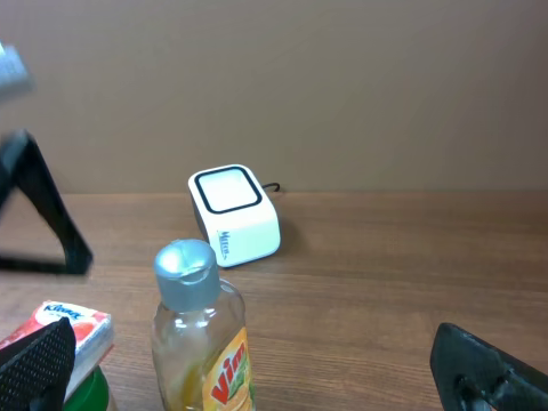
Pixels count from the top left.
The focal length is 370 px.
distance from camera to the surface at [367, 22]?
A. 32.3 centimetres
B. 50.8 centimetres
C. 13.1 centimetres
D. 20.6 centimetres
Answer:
B
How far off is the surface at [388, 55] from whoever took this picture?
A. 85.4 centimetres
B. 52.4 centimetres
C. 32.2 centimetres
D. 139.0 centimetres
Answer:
B
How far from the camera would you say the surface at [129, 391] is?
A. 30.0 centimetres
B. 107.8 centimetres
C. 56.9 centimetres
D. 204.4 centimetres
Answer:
A
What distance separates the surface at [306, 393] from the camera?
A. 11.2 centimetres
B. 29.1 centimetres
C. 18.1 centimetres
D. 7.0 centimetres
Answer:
B
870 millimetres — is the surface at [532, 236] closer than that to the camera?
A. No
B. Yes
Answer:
B
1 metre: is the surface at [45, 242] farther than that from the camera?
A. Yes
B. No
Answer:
B
